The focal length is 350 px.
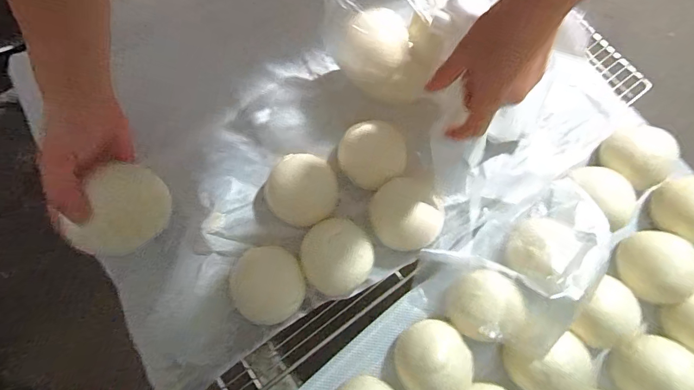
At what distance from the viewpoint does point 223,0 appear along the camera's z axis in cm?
51.7

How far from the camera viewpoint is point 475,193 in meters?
0.455

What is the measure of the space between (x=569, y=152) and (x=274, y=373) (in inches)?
18.67

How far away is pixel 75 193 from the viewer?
28.9 centimetres

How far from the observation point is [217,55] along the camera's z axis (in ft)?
1.614

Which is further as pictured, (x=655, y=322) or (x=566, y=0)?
(x=655, y=322)

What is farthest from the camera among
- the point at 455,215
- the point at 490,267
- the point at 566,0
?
the point at 455,215

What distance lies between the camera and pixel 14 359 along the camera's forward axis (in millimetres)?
794

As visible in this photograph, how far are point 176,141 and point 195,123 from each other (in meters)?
0.033

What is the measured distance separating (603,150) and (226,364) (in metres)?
0.547

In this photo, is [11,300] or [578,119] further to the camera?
[11,300]

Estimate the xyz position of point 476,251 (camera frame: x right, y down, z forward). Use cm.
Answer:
(16.0, 7.0, 43.6)

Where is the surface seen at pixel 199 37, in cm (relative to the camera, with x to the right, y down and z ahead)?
(-20.8, -22.2, 49.7)

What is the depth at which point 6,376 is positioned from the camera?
77.6cm

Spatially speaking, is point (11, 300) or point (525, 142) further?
point (11, 300)

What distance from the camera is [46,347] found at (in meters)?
0.849

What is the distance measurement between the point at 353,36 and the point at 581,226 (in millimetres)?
340

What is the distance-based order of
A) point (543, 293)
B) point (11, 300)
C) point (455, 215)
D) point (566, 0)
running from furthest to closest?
point (11, 300)
point (455, 215)
point (543, 293)
point (566, 0)

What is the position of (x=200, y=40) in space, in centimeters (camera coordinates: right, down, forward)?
(-20.6, -21.7, 49.6)

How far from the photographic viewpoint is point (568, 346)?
0.382m

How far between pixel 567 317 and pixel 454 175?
0.618ft

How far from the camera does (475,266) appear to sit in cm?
41.8

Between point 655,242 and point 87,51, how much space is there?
66.0 centimetres
